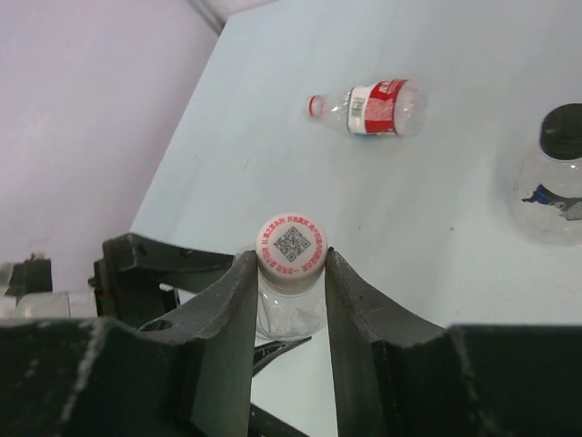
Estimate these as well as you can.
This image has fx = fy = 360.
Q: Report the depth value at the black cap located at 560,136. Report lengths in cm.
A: Estimated at 20.8 centimeters.
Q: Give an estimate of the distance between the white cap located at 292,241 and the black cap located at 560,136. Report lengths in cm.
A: They're about 18.5 centimeters apart.
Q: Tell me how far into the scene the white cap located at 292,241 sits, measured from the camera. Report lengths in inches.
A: Close to 5.3 inches.
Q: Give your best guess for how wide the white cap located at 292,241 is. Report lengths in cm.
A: Something like 2.8 centimeters.
